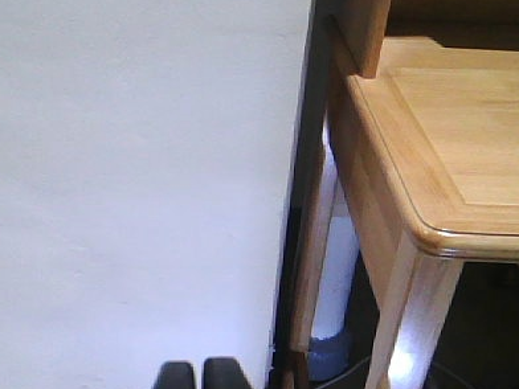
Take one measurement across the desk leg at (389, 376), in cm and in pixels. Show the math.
True size ≈ 4.8 cm
Edges: (370, 370), (421, 387)
Size in pixels = √((421 - 370)² + (387 - 370)²) = 54 px
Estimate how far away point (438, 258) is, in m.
0.498
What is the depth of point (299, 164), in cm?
101.1
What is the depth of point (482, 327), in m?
1.519
